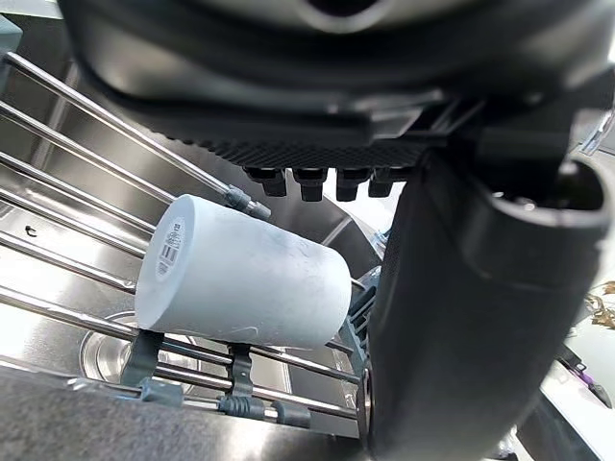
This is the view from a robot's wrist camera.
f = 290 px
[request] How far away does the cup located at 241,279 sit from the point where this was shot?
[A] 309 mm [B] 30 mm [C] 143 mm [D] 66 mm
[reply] [C]
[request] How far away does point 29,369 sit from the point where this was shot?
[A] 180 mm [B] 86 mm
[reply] [A]
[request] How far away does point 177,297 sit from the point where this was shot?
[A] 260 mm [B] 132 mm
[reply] [B]
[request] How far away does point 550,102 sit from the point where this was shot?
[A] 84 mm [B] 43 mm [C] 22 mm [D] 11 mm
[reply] [B]
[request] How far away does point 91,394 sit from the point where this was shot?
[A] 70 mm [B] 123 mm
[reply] [A]
